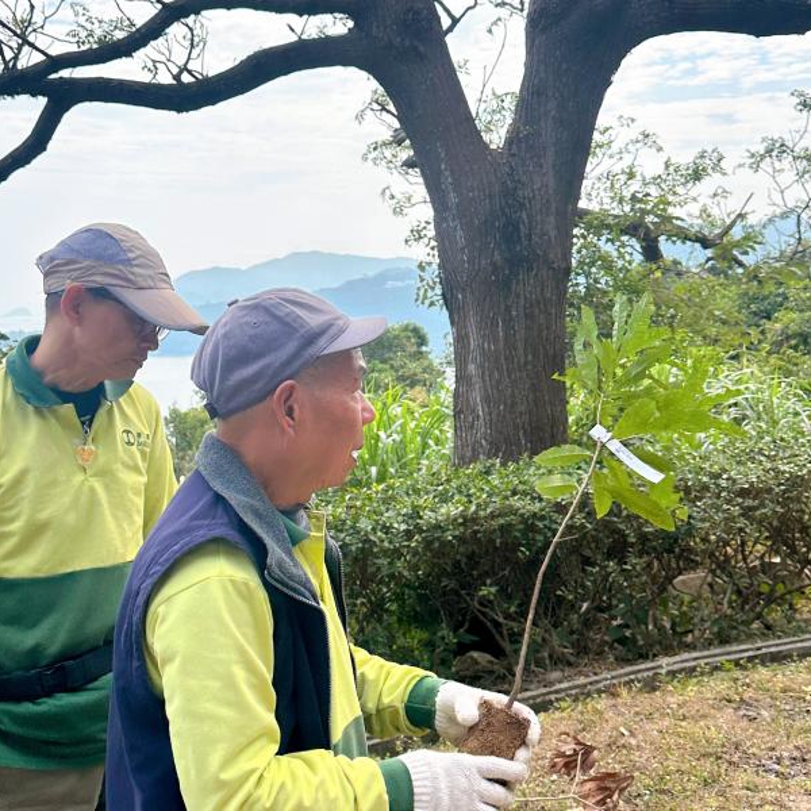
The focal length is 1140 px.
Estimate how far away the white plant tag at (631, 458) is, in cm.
197.4
